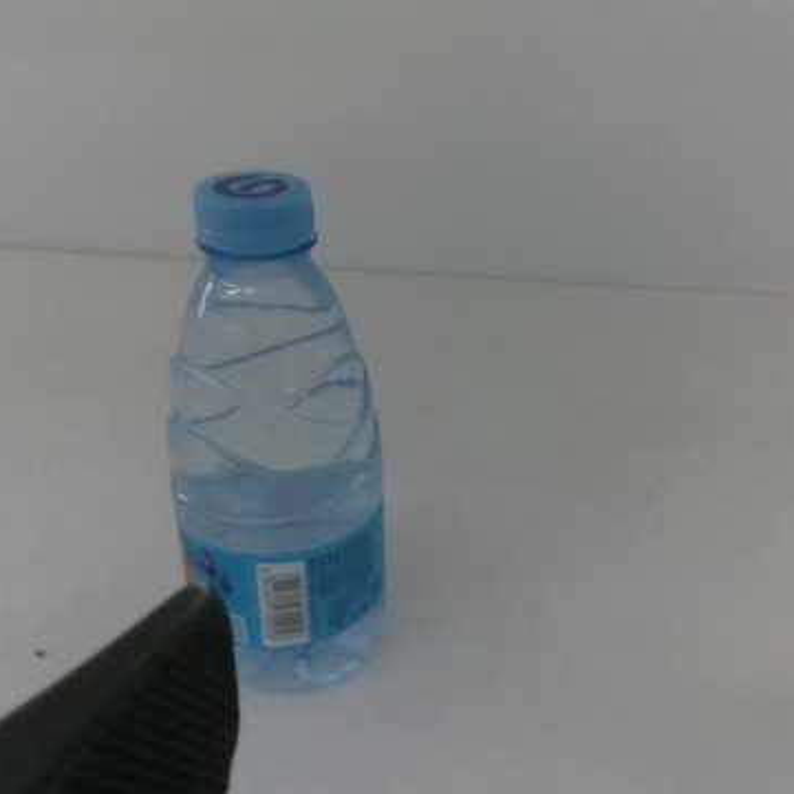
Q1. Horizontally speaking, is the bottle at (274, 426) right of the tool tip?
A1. No

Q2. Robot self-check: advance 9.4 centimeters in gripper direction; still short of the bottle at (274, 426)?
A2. Yes

